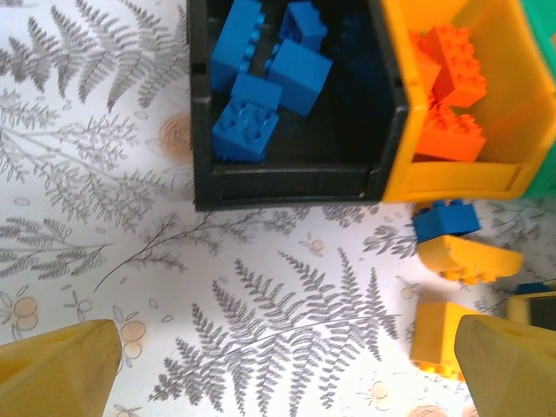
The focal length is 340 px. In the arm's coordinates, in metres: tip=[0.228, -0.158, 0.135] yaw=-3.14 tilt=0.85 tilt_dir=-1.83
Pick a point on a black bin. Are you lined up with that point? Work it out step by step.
Black bin: pixel (331, 155)
Spot straight below the gripper: (231, 334)
Gap right in the image ≈ 0.070 m
Gap up in the image ≈ 0.127 m
Image right, in the arm's axes = (cos(yaw), sin(yaw)) = (cos(-3.14), sin(-3.14)) = (-1.000, -0.002)
Image up, in the arm's axes = (-sin(yaw), cos(yaw)) = (0.002, -1.000)
Move = gap right × image right + gap up × image up = 0.070 × (-1.000, -0.002) + 0.127 × (0.002, -1.000) = (-0.070, -0.127) m
Target = tip + move = (0.228, -0.158) + (-0.070, -0.127) = (0.158, -0.285) m
Length of the move = √((-0.070)² + (-0.127)²) = 0.145 m
Lined up (within 0.02 m)? 0.145 ≥ 0.02, so no
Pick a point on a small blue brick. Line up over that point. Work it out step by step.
Small blue brick: pixel (301, 26)
Spot straight below the gripper: (231, 334)
Gap right in the image ≈ 0.037 m
Gap up in the image ≈ 0.213 m
Image right, in the arm's axes = (cos(yaw), sin(yaw)) = (cos(-3.14), sin(-3.14)) = (-1.000, -0.002)
Image up, in the arm's axes = (-sin(yaw), cos(yaw)) = (0.002, -1.000)
Move = gap right × image right + gap up × image up = 0.037 × (-1.000, -0.002) + 0.213 × (0.002, -1.000) = (-0.037, -0.213) m
Target = tip + move = (0.228, -0.158) + (-0.037, -0.213) = (0.191, -0.371) m
Length of the move = √((-0.037)² + (-0.213)²) = 0.216 m
Lined up to begin with (within 0.02 m)? 0.216 ≥ 0.02, so no
